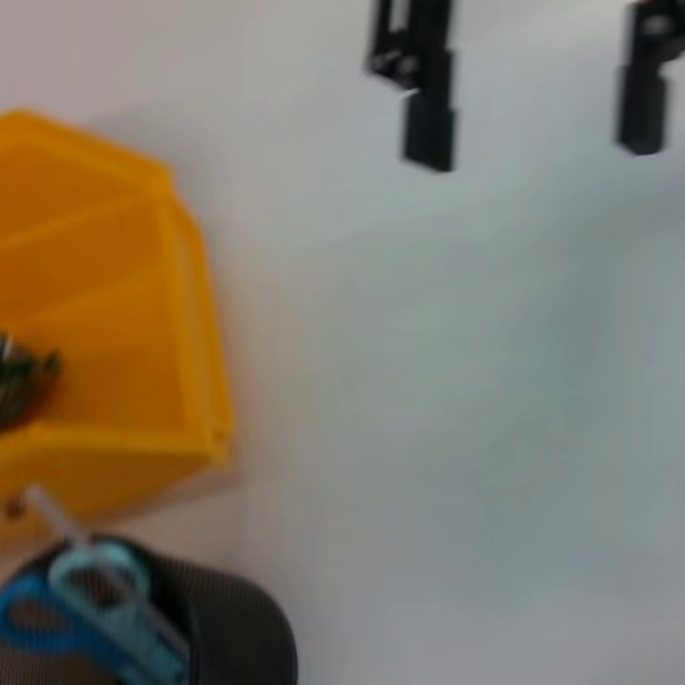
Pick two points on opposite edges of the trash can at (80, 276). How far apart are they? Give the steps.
Physical span ≈ 16.6 cm
Opposite edges: (80, 130), (80, 517)
Apparent span = 517 − 130 = 387 px
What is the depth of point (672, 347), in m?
0.376
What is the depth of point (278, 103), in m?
0.473
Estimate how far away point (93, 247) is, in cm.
41.8
